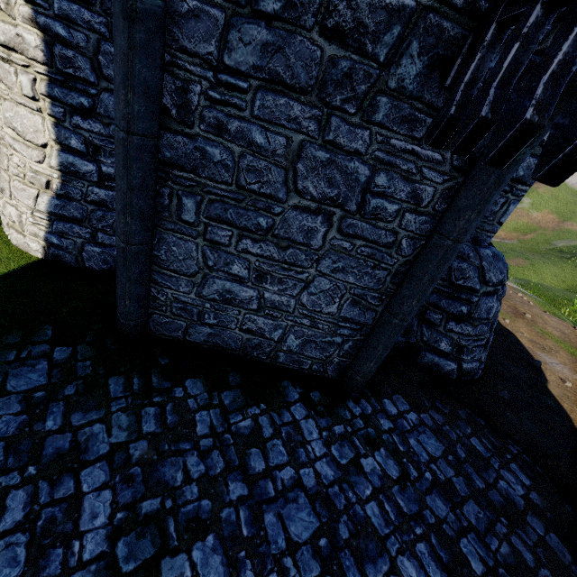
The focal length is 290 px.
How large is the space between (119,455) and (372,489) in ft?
11.0

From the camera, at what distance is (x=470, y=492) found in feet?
14.6

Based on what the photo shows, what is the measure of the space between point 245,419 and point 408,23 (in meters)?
4.98

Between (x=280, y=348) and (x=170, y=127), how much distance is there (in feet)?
11.7

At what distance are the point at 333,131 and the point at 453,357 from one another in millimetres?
5660

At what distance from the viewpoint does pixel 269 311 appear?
461 centimetres

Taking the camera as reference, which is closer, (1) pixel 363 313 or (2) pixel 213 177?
(2) pixel 213 177

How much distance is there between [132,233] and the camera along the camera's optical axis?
3703mm

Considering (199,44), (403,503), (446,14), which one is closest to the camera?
(446,14)

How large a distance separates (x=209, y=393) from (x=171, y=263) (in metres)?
2.05

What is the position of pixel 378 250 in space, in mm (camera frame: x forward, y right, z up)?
(3984, 1239, 529)

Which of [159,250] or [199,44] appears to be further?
[159,250]

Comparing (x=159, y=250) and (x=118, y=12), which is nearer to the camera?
(x=118, y=12)

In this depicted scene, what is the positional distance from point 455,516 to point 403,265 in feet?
11.9

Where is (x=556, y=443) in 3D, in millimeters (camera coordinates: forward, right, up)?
(5898, 5484, -3161)

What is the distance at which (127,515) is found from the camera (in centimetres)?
304

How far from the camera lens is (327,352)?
5066 mm

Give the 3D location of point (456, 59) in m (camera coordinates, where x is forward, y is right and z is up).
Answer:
(2.70, 1.58, 2.15)

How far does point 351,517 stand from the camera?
3670mm

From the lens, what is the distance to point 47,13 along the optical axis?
4094mm

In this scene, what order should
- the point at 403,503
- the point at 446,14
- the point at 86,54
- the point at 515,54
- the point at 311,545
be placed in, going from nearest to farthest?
the point at 515,54 → the point at 446,14 → the point at 311,545 → the point at 403,503 → the point at 86,54

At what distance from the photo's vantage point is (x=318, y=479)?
3.94 metres

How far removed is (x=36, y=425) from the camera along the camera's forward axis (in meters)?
3.38
